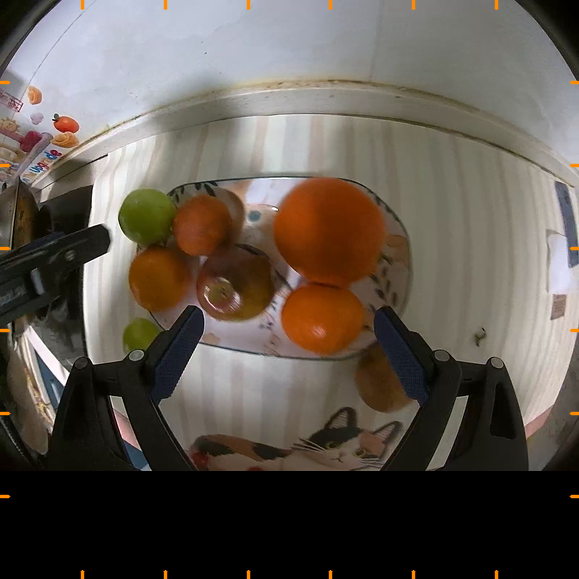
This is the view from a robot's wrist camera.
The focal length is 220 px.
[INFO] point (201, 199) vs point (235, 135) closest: point (201, 199)
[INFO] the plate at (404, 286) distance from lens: 167 millimeters
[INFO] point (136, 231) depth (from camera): 168 millimeters
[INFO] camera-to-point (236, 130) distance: 237 millimeters
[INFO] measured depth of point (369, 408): 180 millimeters
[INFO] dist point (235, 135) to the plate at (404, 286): 239 millimeters
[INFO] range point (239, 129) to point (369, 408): 349 millimeters
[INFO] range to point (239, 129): 237 millimeters
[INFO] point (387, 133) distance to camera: 210 millimeters
